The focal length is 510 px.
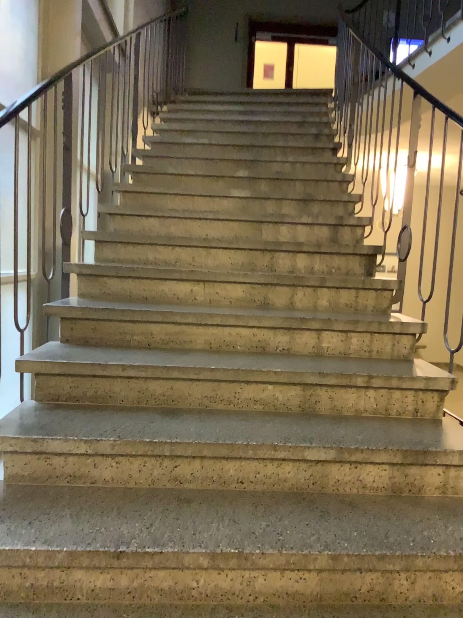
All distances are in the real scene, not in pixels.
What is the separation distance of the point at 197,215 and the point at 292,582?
2.13 m

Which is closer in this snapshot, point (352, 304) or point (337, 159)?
point (352, 304)

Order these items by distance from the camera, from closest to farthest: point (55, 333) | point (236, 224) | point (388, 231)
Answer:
point (55, 333) < point (388, 231) < point (236, 224)

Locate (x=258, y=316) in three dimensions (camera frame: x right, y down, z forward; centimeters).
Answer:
(12, 6, 227)

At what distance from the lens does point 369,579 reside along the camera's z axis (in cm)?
135

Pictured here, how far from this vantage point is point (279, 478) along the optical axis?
1.61m

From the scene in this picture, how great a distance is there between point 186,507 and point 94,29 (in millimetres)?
2965

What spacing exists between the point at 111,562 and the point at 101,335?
1.05m

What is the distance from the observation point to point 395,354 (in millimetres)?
2158

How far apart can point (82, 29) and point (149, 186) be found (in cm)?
102

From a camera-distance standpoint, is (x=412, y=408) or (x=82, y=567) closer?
(x=82, y=567)

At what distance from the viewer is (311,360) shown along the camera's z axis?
2072 millimetres

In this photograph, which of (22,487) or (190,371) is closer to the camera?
(22,487)

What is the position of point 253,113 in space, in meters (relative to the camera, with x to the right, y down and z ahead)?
(0.21, -1.78, 4.84)

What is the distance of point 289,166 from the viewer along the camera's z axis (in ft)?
12.4

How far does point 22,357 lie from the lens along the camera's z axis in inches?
75.1

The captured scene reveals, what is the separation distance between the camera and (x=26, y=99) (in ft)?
7.54

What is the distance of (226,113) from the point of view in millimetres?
4871

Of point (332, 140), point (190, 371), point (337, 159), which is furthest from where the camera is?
point (332, 140)

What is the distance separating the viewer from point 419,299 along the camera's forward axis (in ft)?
7.54

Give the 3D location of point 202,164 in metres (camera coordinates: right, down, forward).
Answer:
(-0.21, -1.01, 3.76)

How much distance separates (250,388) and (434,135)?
1372 mm

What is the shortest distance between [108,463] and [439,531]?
985 millimetres
